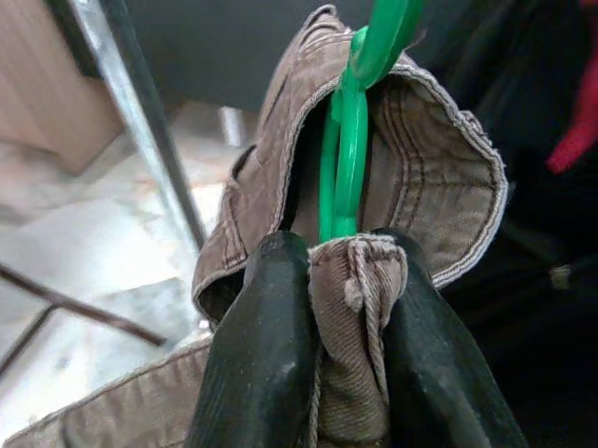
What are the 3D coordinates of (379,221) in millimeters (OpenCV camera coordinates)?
(23, -1, 115)

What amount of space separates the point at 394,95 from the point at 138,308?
2.622 ft

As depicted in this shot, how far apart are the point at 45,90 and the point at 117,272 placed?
0.444m

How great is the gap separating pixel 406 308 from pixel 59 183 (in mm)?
1118

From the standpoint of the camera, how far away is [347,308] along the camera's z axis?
59mm

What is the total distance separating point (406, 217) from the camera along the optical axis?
11.0 cm

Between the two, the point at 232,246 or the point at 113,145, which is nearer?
the point at 232,246

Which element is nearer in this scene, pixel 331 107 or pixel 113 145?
pixel 331 107

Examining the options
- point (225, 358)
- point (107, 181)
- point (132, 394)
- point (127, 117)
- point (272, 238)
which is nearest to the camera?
point (225, 358)

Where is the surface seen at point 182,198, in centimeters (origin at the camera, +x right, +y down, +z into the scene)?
(-10.6, -2.3, 33.5)

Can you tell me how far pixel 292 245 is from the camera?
80mm

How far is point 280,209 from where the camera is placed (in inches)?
4.43

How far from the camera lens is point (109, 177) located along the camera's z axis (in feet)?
3.224

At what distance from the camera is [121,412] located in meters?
0.112

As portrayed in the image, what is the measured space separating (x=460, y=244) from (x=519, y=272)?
19.5 cm

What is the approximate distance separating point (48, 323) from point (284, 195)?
840mm

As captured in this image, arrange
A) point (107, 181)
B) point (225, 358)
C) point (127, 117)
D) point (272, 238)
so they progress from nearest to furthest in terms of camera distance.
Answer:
1. point (225, 358)
2. point (272, 238)
3. point (127, 117)
4. point (107, 181)

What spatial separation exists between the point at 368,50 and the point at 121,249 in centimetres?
89.2

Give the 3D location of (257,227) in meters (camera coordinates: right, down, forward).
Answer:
(-0.014, 0.001, 0.121)

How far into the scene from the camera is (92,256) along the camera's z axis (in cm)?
84.2

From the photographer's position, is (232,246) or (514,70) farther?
(514,70)

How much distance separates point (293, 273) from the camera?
69 millimetres

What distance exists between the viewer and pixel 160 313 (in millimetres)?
770
